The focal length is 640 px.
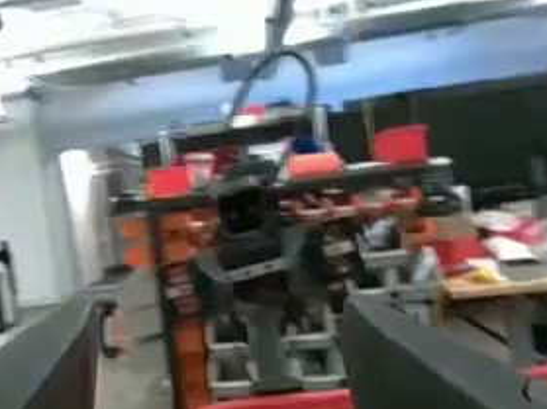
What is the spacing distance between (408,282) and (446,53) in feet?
10.396

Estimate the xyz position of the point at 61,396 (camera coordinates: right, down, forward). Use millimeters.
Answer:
(-27, 24, 77)

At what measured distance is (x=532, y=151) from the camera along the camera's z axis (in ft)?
14.390

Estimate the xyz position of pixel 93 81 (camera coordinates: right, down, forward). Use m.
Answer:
(-1.474, -1.009, 5.043)

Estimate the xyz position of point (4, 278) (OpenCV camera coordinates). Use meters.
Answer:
(-2.221, 0.619, 4.978)

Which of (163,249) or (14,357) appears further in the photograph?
(163,249)

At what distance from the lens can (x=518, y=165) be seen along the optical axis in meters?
4.368

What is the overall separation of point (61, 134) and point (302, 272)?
4843 mm

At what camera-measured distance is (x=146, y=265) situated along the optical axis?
8.728 feet

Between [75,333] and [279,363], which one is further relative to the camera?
[279,363]

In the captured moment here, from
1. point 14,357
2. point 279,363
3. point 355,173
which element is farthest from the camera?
point 355,173

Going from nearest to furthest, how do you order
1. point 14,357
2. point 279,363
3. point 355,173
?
point 14,357
point 279,363
point 355,173

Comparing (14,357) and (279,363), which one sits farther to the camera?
(279,363)

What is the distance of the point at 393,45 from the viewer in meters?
5.005

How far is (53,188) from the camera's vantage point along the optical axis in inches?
198.75

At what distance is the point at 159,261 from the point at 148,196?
0.272 m

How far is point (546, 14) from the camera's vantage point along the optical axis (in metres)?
5.028

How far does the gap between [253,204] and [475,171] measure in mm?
3986

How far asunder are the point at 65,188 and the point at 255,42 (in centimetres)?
192.3

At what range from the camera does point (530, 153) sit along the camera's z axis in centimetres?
438.6

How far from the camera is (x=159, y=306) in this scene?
265.0 centimetres

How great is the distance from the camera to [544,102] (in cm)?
445.7

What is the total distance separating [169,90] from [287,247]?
4.731 metres
